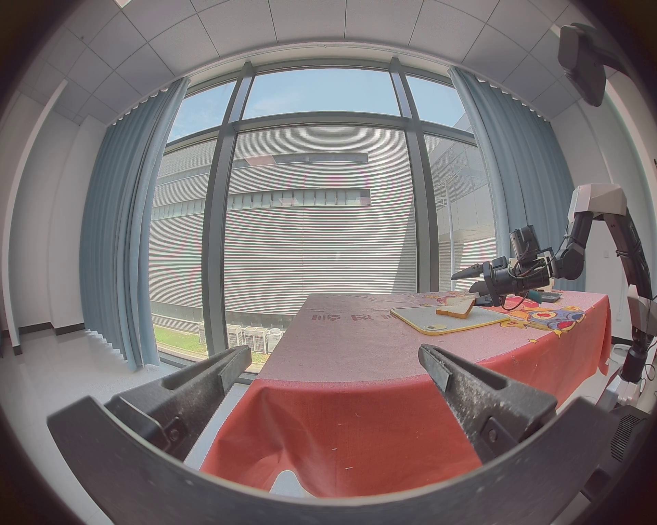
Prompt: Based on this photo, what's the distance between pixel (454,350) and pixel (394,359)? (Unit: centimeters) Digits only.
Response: 9.8

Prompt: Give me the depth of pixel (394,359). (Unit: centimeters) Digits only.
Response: 21.0

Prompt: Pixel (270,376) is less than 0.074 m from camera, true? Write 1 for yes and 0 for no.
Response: 0

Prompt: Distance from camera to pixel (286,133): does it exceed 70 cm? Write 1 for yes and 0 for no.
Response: 1

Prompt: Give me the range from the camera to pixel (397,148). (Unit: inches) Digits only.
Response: 47.0

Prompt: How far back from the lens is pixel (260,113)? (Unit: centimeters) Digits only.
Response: 121.7

